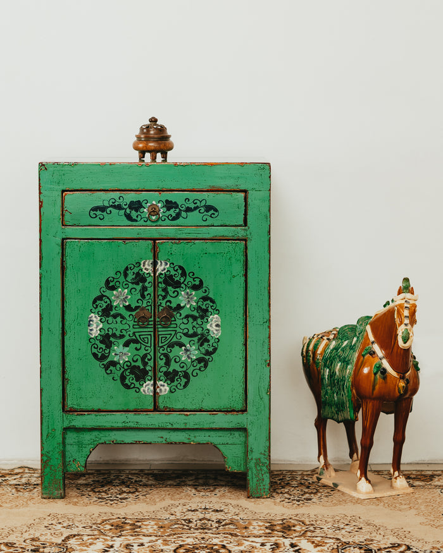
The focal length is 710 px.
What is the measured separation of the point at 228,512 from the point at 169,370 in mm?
571

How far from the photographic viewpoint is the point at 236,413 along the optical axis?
2740mm

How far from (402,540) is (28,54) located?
8.43 feet

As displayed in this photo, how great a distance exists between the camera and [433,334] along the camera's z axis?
10.8 feet

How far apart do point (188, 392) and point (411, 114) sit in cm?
165

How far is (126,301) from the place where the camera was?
2.72 meters

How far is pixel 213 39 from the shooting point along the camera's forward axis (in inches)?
127

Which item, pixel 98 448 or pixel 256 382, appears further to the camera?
pixel 98 448

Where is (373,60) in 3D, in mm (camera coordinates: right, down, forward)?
(700, -995, 3244)

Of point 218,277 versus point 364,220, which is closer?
point 218,277

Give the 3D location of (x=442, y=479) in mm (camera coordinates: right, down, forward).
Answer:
(953, 875, 3039)

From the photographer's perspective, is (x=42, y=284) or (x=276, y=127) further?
(x=276, y=127)

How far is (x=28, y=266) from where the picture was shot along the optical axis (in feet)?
10.7

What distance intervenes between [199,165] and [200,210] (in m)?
0.17

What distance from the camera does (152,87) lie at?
128 inches

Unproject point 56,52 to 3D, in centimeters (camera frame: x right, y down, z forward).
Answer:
(-76, -103, 324)

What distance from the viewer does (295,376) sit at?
332 centimetres

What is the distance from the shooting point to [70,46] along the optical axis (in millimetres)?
3236

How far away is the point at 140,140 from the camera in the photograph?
2.86 metres

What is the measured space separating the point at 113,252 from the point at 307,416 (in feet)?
4.15

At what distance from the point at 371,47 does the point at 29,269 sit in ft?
6.16
